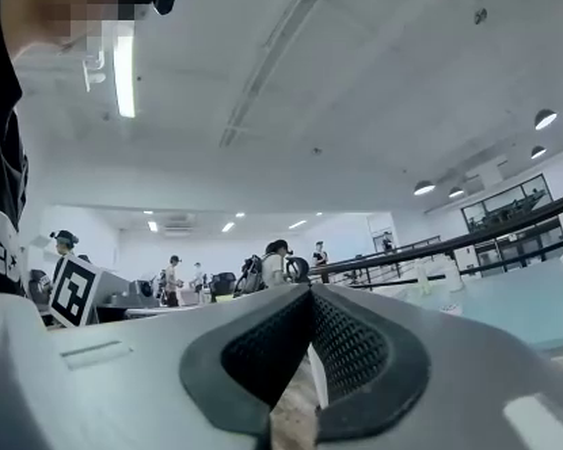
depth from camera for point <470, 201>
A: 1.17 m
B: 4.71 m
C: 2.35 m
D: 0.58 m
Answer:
B: 4.71 m
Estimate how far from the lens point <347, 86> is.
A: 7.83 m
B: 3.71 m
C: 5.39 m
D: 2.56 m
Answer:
D: 2.56 m
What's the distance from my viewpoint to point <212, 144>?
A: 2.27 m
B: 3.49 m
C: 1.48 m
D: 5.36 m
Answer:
B: 3.49 m
